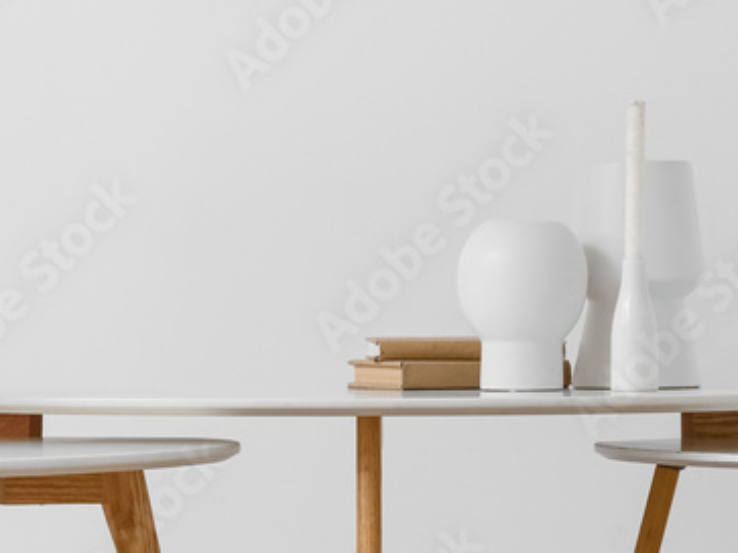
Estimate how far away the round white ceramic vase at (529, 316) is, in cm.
245.5
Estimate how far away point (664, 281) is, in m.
2.568
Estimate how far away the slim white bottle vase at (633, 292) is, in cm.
248.0
